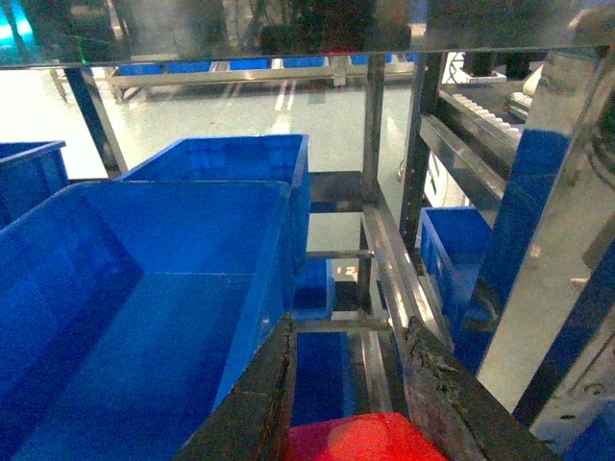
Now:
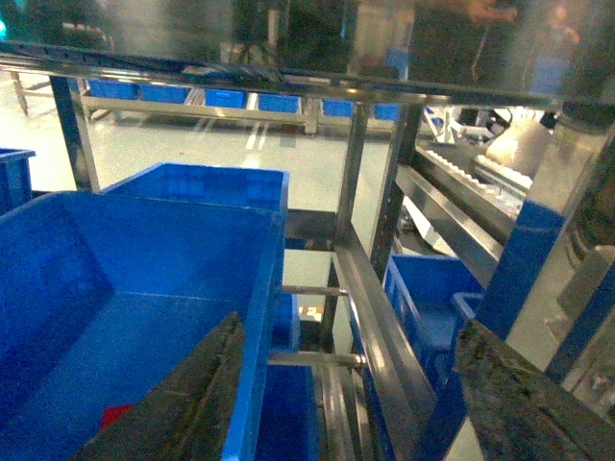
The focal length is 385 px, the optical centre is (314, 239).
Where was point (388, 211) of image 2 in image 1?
[415, 165]
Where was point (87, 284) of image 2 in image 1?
[117, 268]
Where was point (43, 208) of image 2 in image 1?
[65, 202]
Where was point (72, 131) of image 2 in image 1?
[94, 120]
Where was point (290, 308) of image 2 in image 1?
[325, 271]
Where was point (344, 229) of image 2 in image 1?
[371, 187]
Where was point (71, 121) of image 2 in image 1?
[91, 111]
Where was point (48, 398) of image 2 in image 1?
[89, 376]
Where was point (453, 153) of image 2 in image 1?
[484, 93]
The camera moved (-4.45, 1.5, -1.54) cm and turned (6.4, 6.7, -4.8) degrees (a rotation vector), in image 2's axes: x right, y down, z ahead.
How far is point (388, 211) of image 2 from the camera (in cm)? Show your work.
Match in image 1: (415, 165)
Lens distortion: small
With the camera's turn undone = (415, 165) rotated by (-6.4, -6.7, 4.8) degrees = (371, 217)
Disparity in x = 371 - 388 = -17 px
Pixels from centre = 371 - 314 = 57 px
Depth = (focal length * move right - pixels from centre * move ahead) / disparity = (385 * (-4.45) - 57 * (-1.54)) / (-17) = (-1713.25 - (-87.78)) / (-17) = -1625.47 / (-17) = 95.6 cm
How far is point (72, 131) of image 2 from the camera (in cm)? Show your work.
Match in image 1: (94, 120)
Lens distortion: small
With the camera's turn undone = (94, 120) rotated by (-6.4, -6.7, 4.8) degrees = (48, 138)
Disparity in x = 48 - 72 = -24 px
Pixels from centre = 48 - 314 = -266 px
Depth = (focal length * move right - pixels from centre * move ahead) / disparity = (385 * (-4.45) - (-266) * (-1.54)) / (-24) = (-1713.25 - 409.64) / (-24) = -2122.89 / (-24) = 88.5 cm
